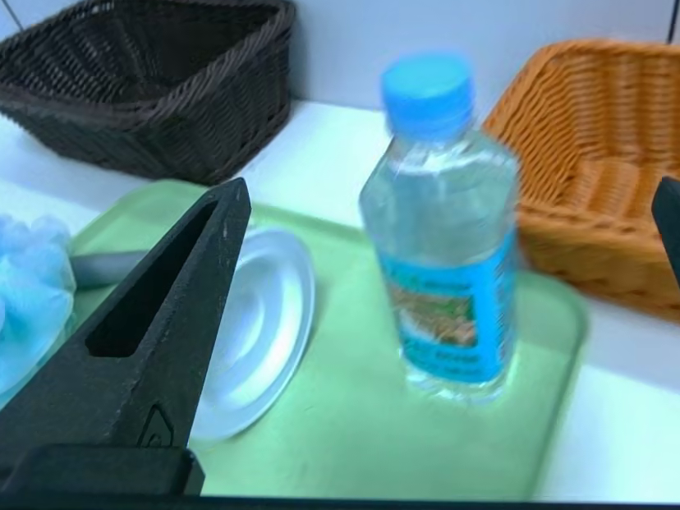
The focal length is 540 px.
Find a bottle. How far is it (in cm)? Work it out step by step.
Pixel: (442, 239)
Endpoints: (362, 221), (516, 226)
Apparent size = √((516 - 362)² + (226 - 221)²) = 154 px
Actual size ≈ 6.1 cm
Distance = focal length · actual size / apparent size = 540 · 6.1 / 154 = 21.4 cm
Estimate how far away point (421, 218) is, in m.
0.193
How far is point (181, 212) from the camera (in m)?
0.449
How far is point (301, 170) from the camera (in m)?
0.485
